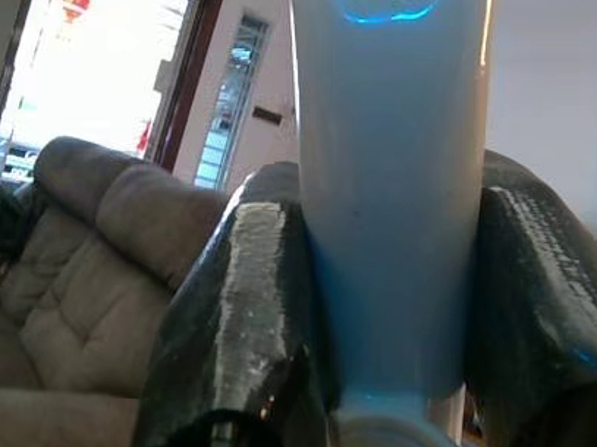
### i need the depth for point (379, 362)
~2.8in

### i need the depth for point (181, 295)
~2.5in

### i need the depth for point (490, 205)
~2.8in

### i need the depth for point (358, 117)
~2.5in

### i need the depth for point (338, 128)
~2.5in

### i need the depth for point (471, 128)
~2.6in

